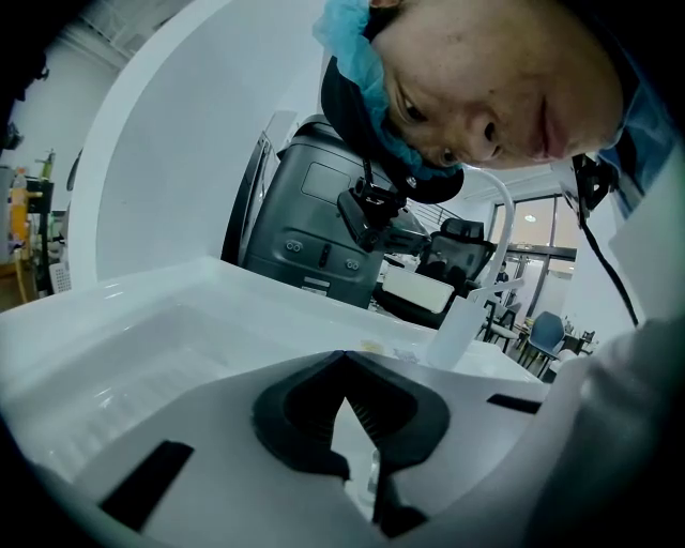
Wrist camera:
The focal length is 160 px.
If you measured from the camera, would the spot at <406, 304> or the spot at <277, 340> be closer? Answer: spot at <277, 340>
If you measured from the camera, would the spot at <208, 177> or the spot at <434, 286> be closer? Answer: spot at <208, 177>
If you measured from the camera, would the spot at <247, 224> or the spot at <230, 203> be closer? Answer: spot at <230, 203>
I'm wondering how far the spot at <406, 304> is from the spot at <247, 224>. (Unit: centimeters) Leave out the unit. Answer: 89.0
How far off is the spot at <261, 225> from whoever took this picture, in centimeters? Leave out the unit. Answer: 51.8
